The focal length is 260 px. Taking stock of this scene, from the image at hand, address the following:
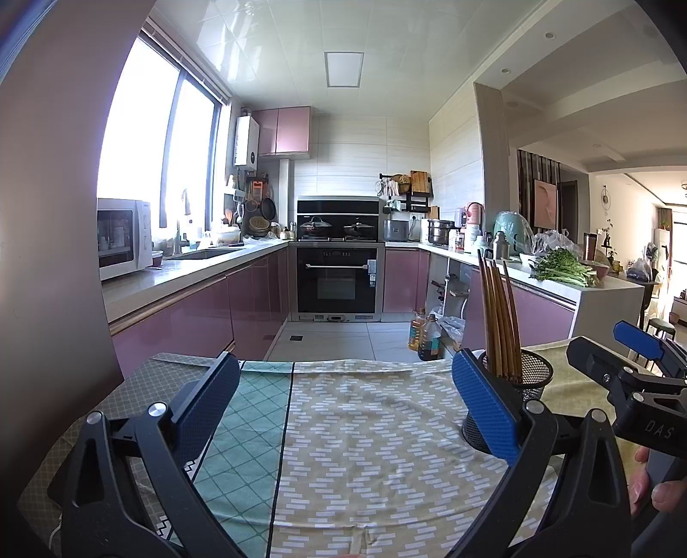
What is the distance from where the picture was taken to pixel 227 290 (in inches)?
43.34

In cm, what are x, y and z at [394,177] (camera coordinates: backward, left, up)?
(-280.8, -55.0, 112.7)

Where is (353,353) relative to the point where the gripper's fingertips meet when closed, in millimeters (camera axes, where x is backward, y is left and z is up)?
(-1842, -58, -548)

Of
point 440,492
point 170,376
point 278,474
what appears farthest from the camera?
point 170,376

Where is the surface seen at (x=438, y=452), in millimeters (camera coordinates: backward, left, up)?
(-226, -99, -188)

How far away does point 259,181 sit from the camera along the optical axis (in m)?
2.663

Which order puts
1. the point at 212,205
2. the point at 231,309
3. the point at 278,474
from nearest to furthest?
the point at 278,474, the point at 231,309, the point at 212,205

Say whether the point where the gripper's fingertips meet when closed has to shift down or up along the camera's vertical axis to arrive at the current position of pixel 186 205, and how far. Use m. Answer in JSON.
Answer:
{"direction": "up", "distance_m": 0.428}

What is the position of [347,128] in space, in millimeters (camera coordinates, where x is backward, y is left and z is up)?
(-2732, -22, 1735)

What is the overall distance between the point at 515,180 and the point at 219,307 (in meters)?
3.694

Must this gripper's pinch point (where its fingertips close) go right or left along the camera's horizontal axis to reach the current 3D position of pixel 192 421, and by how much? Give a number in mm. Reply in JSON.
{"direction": "left", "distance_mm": 49}

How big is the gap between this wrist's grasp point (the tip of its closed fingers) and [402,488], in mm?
179

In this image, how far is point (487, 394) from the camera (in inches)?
2.96

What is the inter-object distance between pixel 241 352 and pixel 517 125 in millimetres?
3530

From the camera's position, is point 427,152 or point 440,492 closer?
point 440,492

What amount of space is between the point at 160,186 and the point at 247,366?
5.286ft

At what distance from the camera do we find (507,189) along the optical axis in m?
1.706

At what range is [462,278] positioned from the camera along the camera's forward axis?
5.397ft

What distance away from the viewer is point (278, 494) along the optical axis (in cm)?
17.3

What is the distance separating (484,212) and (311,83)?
1882 mm

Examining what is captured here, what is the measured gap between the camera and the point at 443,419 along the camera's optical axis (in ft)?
0.918

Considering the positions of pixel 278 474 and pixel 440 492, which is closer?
pixel 440 492

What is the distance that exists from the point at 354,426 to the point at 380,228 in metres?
2.597

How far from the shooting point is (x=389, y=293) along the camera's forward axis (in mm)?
2563

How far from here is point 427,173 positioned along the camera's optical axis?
2841mm

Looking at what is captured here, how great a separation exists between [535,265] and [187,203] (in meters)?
1.711

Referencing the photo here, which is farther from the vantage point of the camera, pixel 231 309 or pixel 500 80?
pixel 500 80
